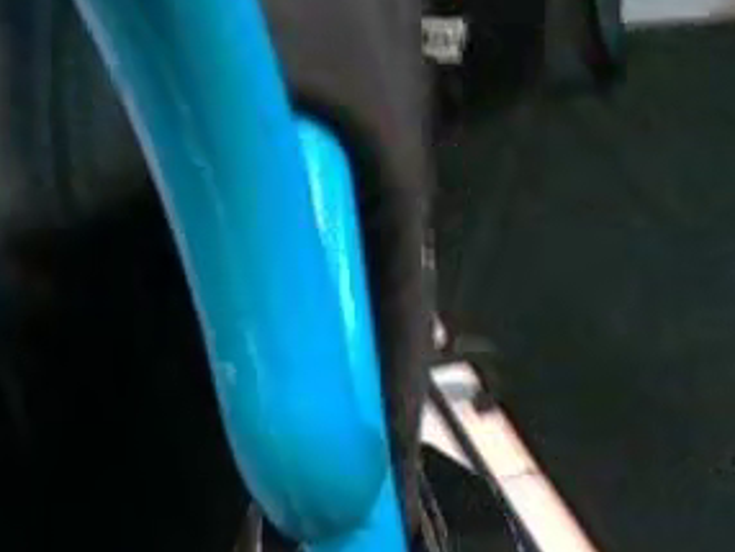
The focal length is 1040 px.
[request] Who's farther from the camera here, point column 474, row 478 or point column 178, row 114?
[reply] It's point column 474, row 478.
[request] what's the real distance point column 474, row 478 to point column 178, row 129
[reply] Around 1.8in.
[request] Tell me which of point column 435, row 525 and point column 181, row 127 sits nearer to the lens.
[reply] Point column 181, row 127, I think.
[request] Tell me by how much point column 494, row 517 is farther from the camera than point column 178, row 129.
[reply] Roughly 1.1in.
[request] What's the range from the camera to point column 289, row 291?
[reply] Maybe 2.2in.
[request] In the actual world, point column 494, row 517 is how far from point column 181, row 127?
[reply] My estimate is 1.7in.
